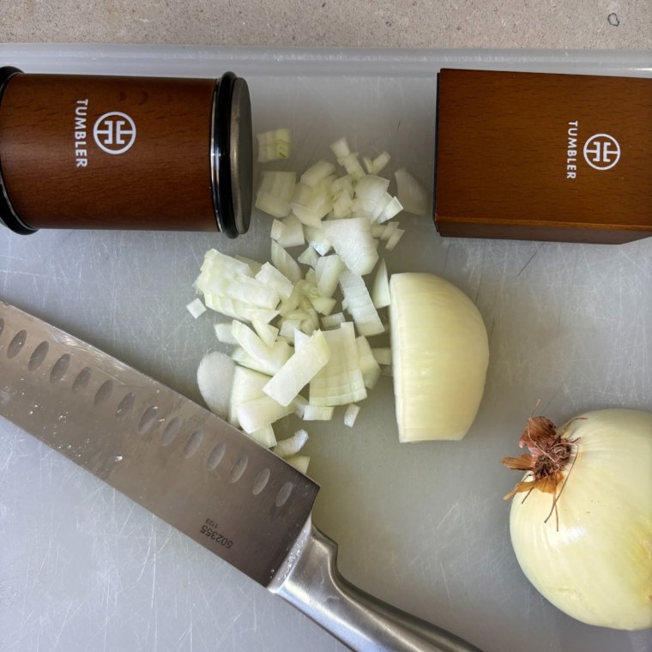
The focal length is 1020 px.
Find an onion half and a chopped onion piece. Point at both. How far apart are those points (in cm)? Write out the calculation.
Onion half: pixel (436, 357), depth: about 42.3 cm
Chopped onion piece: pixel (339, 371), depth: about 44.7 cm
Difference in the image plane: about 4.1 cm
Depth difference = 44.7 - 42.3 = 2.4 cm
Straight-line distance = sqrt(difference in the image plane^2 + depth difference^2) = sqrt(4.1^2 + 2.4^2) = 4.8 cm
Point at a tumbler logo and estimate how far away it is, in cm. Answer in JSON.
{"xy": [114, 132], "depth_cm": 40.8}
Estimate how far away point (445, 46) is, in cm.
48.3
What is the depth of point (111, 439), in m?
0.431
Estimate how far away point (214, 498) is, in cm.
42.9
